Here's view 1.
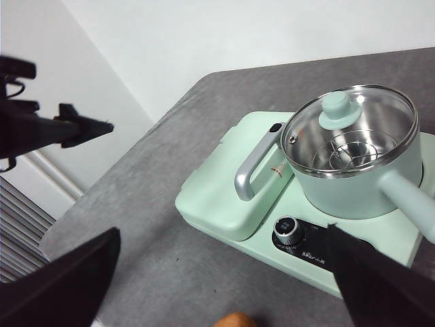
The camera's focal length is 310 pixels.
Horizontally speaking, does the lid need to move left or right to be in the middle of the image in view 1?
left
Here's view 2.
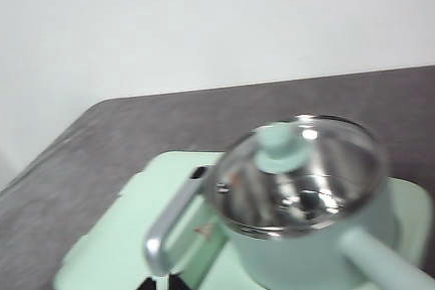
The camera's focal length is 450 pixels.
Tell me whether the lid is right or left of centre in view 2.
right
